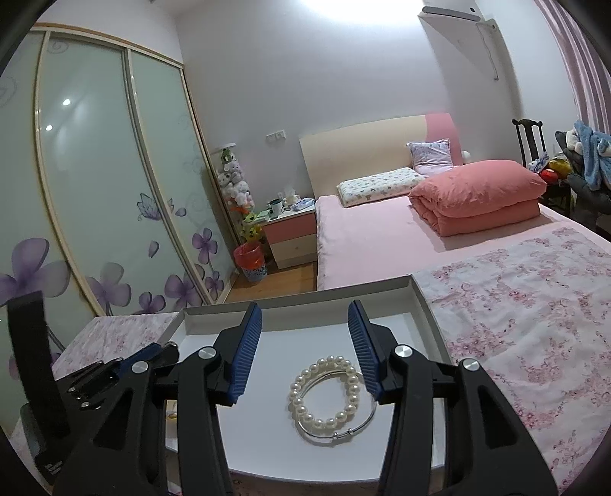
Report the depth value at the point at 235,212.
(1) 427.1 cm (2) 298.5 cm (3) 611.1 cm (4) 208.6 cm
4
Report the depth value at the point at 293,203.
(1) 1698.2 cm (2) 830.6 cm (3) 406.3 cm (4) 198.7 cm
4
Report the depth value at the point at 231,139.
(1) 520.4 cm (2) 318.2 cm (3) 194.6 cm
3
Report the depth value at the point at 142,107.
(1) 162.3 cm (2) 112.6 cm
2
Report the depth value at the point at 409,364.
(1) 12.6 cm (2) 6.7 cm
2
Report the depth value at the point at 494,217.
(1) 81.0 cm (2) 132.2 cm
1
